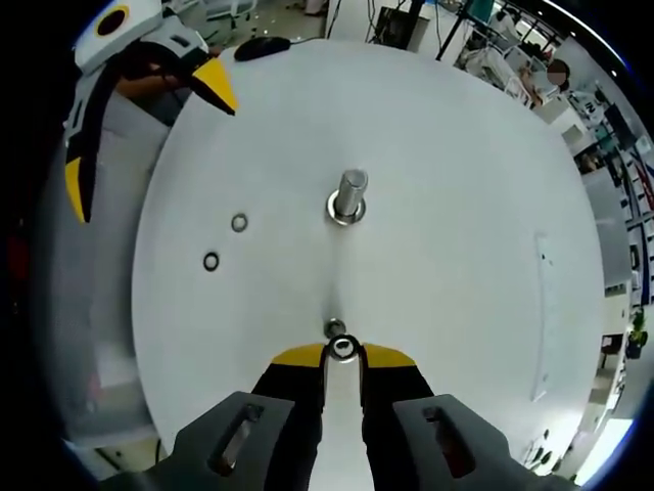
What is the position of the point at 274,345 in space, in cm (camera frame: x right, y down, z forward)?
(-5.4, 8.4, 17.5)

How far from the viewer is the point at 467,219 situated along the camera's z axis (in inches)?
8.73

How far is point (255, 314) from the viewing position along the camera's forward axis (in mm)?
179

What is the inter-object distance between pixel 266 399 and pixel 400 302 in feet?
0.532

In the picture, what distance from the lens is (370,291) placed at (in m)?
0.194

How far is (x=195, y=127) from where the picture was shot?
0.712 feet

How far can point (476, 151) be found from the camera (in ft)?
0.827

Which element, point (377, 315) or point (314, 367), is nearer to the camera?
point (314, 367)

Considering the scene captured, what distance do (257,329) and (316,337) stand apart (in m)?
0.054

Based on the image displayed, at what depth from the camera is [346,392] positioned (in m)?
0.171

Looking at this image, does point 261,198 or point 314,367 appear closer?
point 314,367

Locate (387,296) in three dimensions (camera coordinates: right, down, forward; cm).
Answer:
(4.9, 4.2, 19.4)

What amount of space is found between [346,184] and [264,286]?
113 millimetres

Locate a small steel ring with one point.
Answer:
(343, 349)

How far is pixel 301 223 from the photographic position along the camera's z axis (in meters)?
0.201

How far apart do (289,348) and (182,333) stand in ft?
0.370

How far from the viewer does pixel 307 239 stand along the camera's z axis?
0.198 metres

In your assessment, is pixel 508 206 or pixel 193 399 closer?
pixel 193 399
